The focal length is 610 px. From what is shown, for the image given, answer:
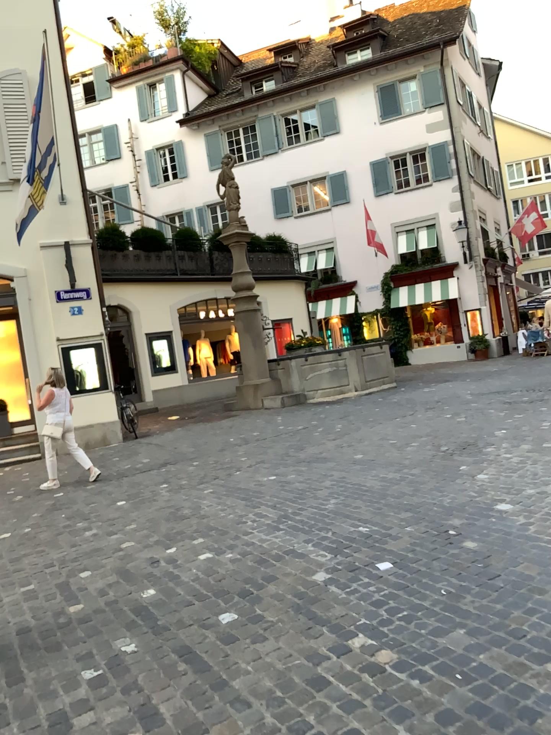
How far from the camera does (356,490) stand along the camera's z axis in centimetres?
497

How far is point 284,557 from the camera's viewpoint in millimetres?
3807

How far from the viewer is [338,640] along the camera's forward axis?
273cm

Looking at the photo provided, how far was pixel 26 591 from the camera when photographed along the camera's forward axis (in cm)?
385

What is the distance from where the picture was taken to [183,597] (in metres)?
3.42

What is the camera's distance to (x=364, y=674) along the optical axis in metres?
2.45

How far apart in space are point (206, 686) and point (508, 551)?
186 cm

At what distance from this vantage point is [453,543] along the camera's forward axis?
367 cm

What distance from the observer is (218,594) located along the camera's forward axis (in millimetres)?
3398

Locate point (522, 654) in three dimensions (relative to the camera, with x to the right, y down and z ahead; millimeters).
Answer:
(987, 1173, 2428)

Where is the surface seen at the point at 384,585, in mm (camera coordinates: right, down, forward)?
(581, 1190, 3215)

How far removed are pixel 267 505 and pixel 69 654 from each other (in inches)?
87.0

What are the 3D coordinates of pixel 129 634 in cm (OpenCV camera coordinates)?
(-73, 138, 306)

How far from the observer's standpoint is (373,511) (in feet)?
14.5
